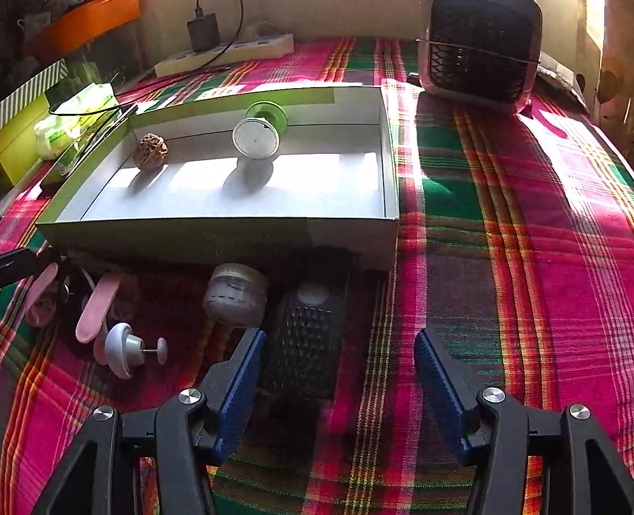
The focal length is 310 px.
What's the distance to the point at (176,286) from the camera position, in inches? 6.2 inches
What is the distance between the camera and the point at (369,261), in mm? 144 millimetres
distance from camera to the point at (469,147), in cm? 21.2 centimetres
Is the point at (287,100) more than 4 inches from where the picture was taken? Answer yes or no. yes
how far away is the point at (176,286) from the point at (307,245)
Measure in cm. 7.8 centimetres
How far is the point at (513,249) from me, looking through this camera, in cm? 15.0 centimetres
